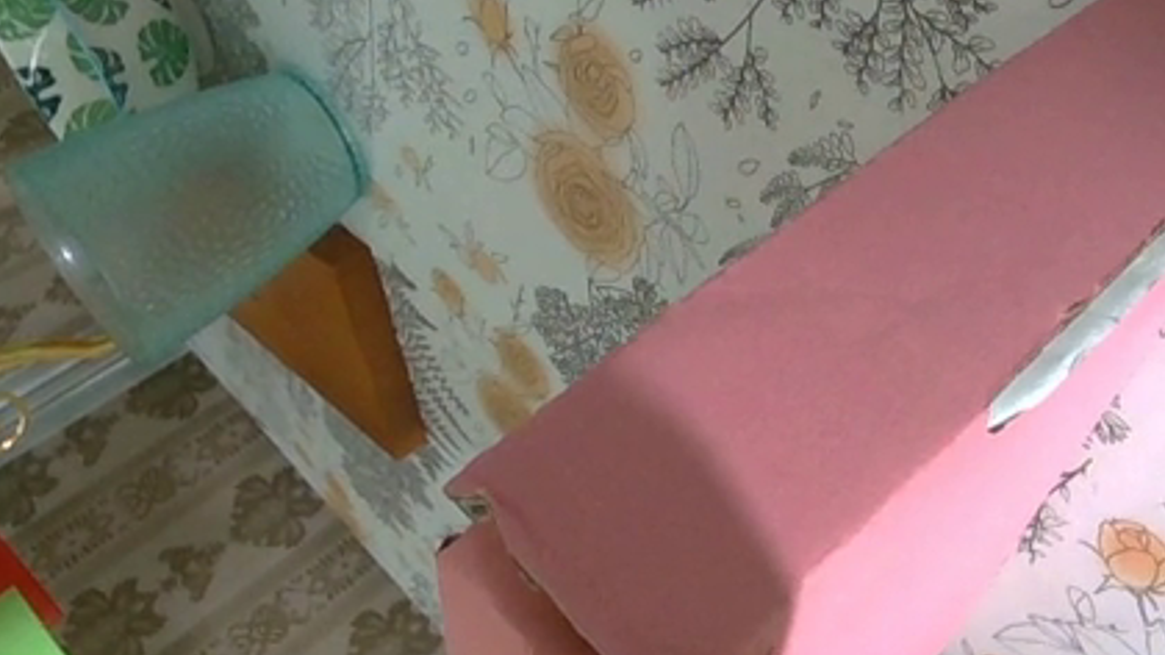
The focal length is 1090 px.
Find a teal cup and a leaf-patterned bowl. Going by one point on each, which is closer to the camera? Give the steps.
Teal cup: pixel (167, 212), depth ≈ 33.3 cm
Leaf-patterned bowl: pixel (98, 31), depth ≈ 37.2 cm
Comparison: 33.3 < 37.2
Closer: teal cup
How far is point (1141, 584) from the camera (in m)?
0.224
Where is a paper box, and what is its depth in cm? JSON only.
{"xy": [789, 484], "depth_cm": 9.5}
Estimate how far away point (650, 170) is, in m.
0.268
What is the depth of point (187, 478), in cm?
82.9
